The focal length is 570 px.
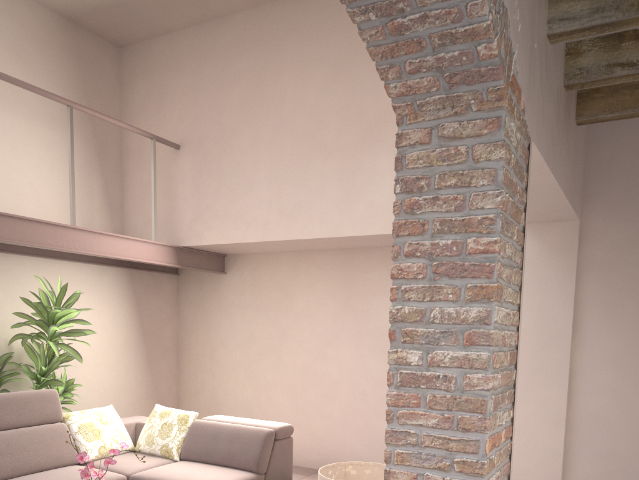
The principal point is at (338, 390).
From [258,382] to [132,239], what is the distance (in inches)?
76.1

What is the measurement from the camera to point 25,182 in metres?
5.03

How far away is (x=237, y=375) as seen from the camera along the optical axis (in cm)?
630

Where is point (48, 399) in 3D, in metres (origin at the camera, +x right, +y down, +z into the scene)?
(-2.20, 0.06, 4.29)

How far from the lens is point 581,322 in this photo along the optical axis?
3951mm

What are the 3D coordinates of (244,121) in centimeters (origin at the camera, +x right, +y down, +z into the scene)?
(-86, -245, 515)

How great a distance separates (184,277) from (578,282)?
172 inches

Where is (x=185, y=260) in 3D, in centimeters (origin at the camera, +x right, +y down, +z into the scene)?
(-155, -132, 572)

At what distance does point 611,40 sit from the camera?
2699 mm

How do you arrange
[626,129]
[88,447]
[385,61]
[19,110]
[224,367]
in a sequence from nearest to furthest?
[385,61] → [626,129] → [88,447] → [19,110] → [224,367]

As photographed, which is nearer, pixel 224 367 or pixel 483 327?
pixel 483 327

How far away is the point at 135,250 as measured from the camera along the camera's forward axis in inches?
203

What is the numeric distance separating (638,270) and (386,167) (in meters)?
2.04

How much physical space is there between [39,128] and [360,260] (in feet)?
10.3

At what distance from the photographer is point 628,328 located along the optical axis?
150 inches

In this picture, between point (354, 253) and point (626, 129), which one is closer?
point (626, 129)

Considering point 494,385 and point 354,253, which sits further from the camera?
point 354,253

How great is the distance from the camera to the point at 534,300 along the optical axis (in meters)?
4.01

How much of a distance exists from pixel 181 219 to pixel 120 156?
3.53 ft

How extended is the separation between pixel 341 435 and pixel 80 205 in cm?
342

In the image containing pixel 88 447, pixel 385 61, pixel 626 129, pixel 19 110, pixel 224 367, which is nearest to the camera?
pixel 385 61

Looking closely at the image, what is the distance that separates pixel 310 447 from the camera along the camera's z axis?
19.4 feet

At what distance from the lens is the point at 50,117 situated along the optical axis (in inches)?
204
